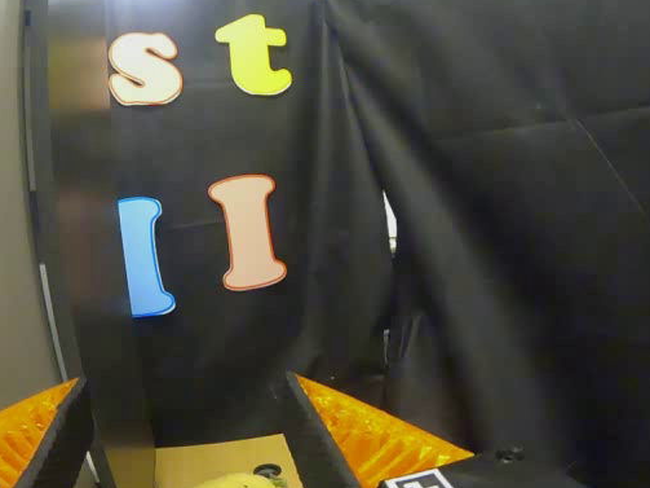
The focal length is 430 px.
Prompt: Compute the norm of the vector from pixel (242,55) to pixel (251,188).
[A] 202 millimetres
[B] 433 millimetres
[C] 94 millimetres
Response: B

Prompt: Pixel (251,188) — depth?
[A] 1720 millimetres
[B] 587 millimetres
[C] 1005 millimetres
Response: C

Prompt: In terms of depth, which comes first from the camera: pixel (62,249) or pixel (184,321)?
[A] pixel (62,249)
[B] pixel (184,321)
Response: A

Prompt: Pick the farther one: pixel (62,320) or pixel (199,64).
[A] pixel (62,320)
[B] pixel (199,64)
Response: B

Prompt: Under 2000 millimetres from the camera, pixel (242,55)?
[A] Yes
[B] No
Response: A

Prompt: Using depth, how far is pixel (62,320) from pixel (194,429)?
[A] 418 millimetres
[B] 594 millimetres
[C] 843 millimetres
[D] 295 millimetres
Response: C

